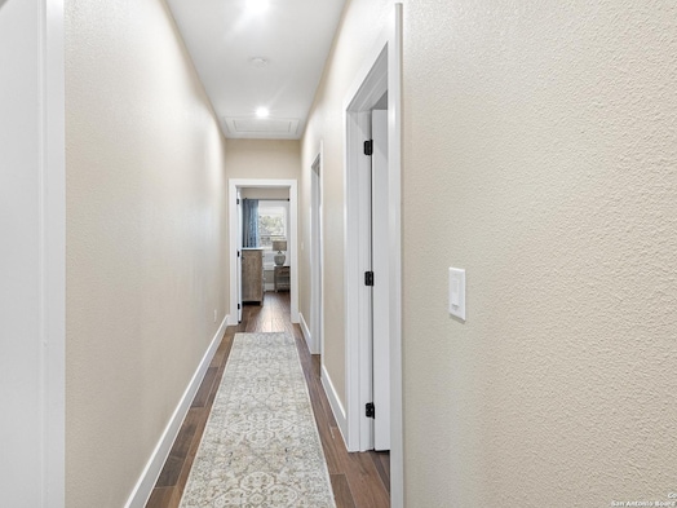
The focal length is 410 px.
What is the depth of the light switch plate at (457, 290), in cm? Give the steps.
Edge pixels: (457, 267), (457, 318)
True size ≈ 12.7 cm
Size in pixels = 318 − 267 = 51 px
Distance from the camera = focal length × true size / size in pixels = 410 × 12.7 / 51 = 102.1 cm
